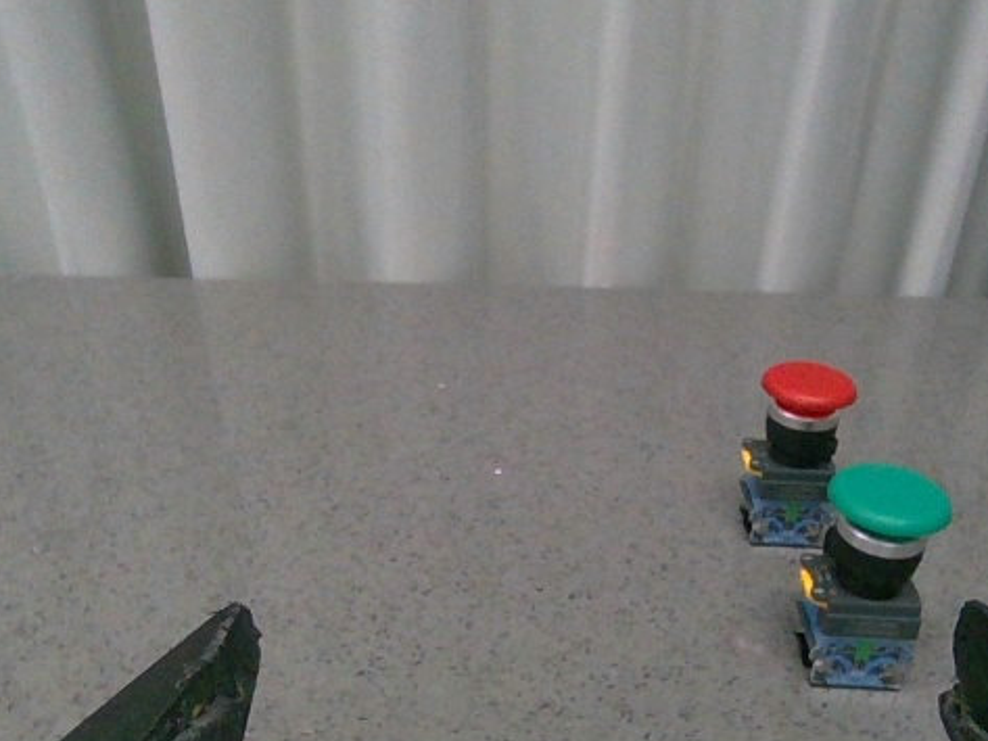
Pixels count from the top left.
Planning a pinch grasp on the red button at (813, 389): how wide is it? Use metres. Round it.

I'd estimate 0.04 metres.

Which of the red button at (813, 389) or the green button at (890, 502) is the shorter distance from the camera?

Looks like the green button.

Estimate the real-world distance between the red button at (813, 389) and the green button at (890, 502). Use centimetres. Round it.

It's about 8 centimetres.

